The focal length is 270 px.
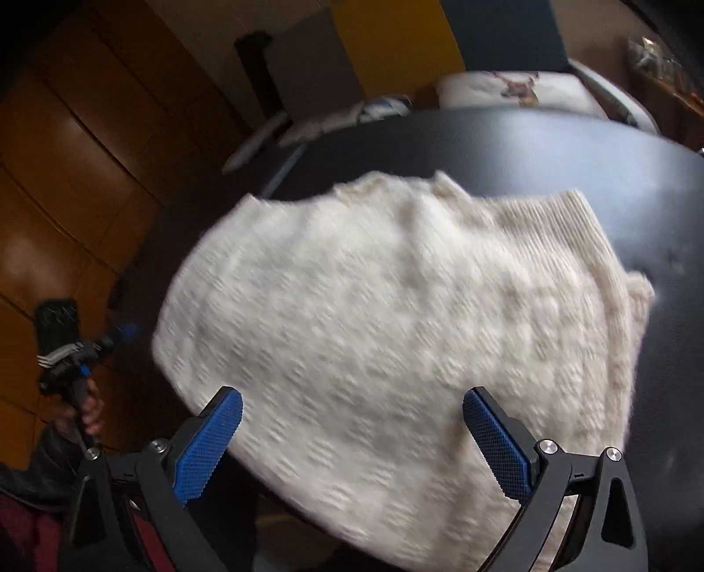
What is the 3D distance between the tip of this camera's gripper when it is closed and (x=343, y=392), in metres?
0.007

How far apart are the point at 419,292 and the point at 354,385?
0.185 ft

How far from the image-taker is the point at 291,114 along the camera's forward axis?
0.905 metres

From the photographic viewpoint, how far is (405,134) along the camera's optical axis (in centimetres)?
34.4

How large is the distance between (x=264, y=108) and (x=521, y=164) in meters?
1.181

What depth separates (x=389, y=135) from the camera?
0.364 metres

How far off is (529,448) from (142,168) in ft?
4.631

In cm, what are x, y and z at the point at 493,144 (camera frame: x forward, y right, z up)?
(25.1, 17.0, 19.4)

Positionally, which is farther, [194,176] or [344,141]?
[194,176]

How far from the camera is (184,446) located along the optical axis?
6.4cm

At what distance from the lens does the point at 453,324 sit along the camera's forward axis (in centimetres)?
12.1

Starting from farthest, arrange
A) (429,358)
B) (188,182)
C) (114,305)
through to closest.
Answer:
(188,182)
(114,305)
(429,358)

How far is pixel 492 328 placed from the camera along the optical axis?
113 mm

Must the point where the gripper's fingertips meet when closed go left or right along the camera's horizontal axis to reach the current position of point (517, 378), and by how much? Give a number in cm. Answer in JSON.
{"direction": "right", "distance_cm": 6.9}

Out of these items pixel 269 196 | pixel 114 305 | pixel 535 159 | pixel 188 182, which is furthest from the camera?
pixel 188 182

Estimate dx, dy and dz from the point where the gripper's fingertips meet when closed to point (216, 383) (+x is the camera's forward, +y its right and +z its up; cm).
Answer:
(3.4, -9.1, -1.4)

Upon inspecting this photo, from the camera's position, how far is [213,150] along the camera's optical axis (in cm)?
116.7

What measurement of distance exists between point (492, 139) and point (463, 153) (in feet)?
0.167

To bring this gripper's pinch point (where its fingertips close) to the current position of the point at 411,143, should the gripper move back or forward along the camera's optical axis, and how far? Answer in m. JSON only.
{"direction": "forward", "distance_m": 0.194}

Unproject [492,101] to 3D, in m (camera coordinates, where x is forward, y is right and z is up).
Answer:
(0.472, 0.356, 0.518)

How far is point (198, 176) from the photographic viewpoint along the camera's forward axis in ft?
3.676

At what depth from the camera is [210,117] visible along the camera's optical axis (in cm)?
108.7

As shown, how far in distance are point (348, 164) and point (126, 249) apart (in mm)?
1052

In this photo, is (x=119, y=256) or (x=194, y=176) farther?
(x=194, y=176)

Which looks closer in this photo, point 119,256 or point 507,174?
point 507,174

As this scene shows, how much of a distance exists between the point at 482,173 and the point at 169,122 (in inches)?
56.39

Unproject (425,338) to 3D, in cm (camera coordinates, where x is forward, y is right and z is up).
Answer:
(12.2, 3.4, -1.4)
